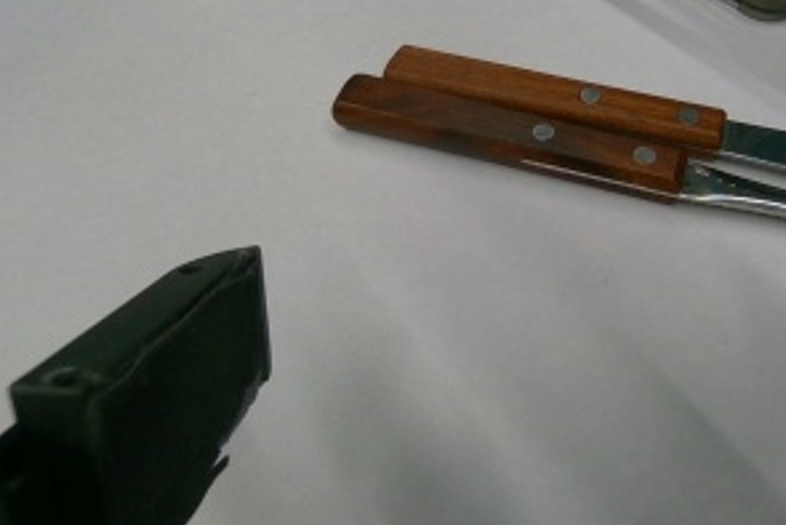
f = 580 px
the darker wooden handle seen at (393,110) grip opening	1.4 centimeters
the darker wooden handle seen at (393,110) distance from viewpoint	15.9 centimeters
the darker wooden handle seen at (393,110) size along longest axis	9.5 centimeters
